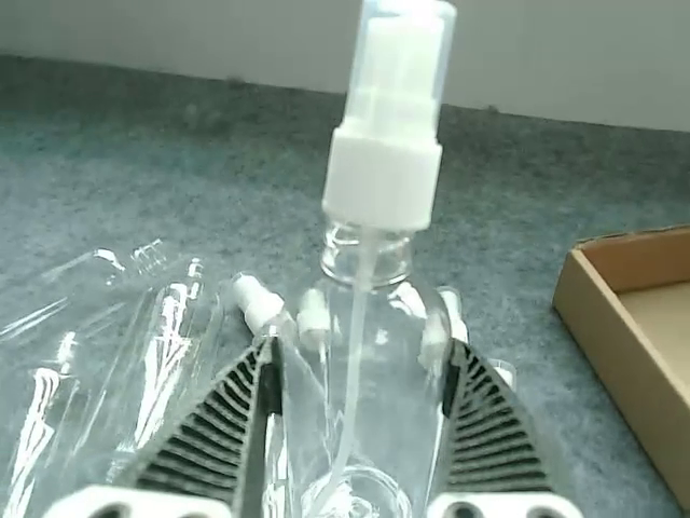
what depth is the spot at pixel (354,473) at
roughly 4.4 in

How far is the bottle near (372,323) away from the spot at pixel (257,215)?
roughly 9.6 in

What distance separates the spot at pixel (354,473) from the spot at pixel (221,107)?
roughly 15.7 in

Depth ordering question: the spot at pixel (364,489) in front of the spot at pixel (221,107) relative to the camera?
yes

